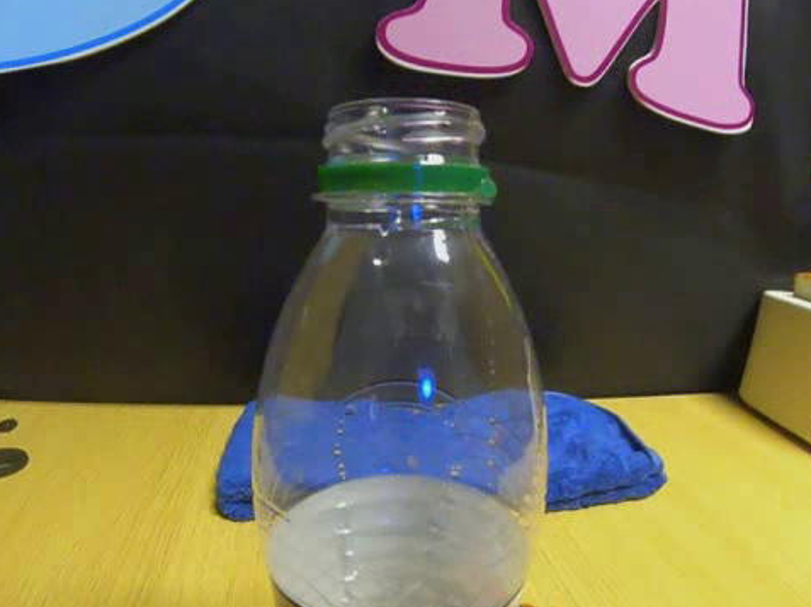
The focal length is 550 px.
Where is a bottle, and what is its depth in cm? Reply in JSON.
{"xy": [403, 383], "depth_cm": 9.0}
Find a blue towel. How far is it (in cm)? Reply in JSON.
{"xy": [607, 468], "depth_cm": 38.1}
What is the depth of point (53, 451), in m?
0.38
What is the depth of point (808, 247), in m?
0.53
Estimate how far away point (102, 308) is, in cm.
41.9
